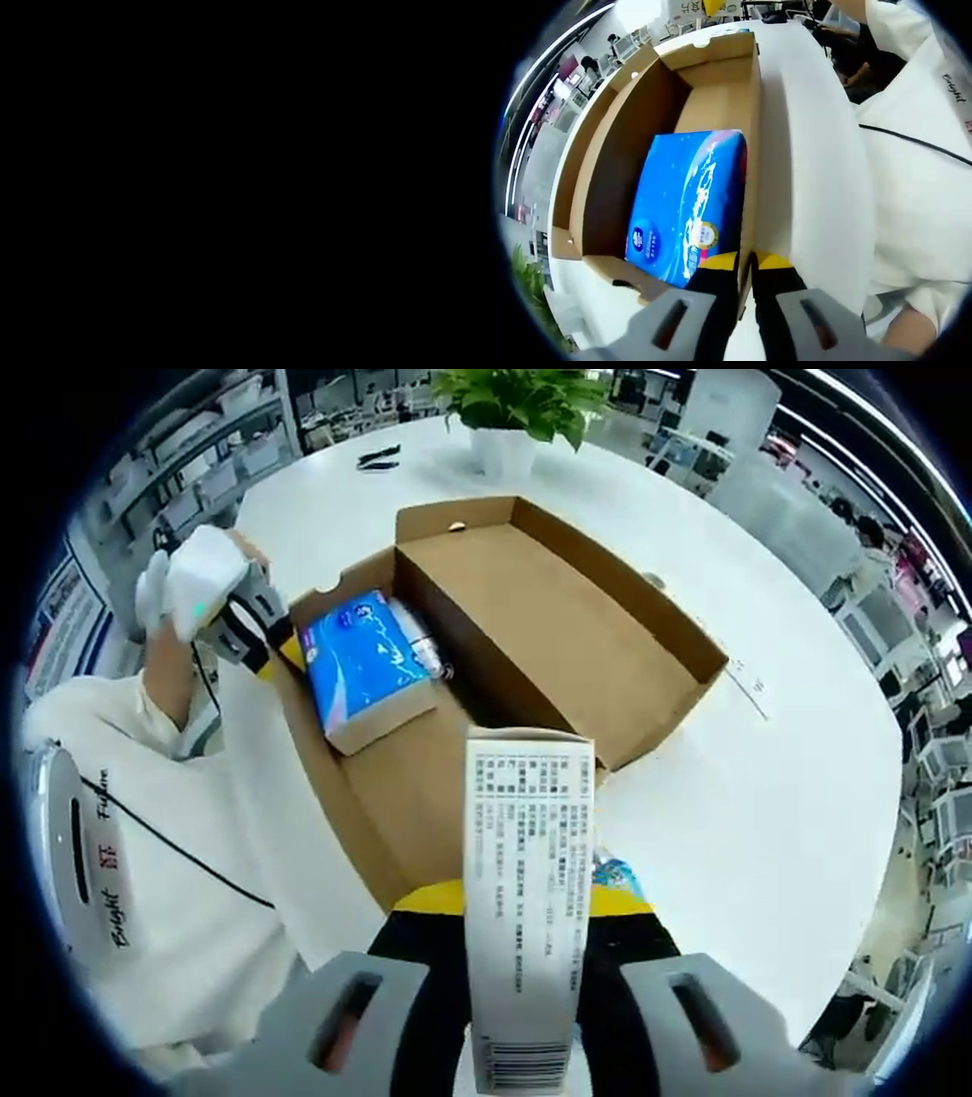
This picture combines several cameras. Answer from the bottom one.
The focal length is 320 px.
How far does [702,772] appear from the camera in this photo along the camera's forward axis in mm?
285

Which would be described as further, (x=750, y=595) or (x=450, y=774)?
(x=750, y=595)

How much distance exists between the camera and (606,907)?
0.261ft

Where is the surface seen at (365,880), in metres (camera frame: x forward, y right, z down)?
(0.151, -0.081, 0.078)

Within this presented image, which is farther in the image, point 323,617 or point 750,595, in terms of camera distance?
point 750,595

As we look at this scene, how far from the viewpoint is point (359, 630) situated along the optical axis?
257mm

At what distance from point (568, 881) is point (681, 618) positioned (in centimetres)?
26.4

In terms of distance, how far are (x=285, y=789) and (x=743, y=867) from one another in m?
0.469

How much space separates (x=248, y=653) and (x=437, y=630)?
0.613ft

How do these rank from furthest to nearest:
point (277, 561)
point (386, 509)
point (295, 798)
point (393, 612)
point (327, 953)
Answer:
point (386, 509) → point (277, 561) → point (393, 612) → point (295, 798) → point (327, 953)

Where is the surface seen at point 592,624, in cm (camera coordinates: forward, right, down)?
(25.2, 6.9, -9.7)

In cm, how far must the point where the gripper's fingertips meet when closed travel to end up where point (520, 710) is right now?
13.5

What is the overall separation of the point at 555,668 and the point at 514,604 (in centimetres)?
7.2

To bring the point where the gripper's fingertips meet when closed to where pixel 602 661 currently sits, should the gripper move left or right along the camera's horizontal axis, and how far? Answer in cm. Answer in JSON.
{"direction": "right", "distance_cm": 5.7}

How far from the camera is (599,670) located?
0.225 m

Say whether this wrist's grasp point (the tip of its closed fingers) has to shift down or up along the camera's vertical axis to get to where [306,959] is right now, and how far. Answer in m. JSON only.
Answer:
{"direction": "down", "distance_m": 0.147}

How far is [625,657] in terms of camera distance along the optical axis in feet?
0.789

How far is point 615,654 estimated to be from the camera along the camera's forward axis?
239mm

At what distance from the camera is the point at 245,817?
0.240m

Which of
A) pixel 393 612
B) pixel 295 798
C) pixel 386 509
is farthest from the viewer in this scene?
pixel 386 509

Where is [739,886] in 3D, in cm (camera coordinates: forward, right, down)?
(23.8, 23.1, 15.0)

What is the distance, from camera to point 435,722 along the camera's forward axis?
0.288 m

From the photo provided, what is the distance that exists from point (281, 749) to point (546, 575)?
32.1cm

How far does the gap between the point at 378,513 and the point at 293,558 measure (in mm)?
181

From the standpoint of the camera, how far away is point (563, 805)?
0.066 meters

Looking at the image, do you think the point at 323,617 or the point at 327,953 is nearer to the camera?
the point at 327,953

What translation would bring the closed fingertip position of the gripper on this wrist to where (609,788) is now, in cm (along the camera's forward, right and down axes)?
(14.7, 7.7, -1.1)
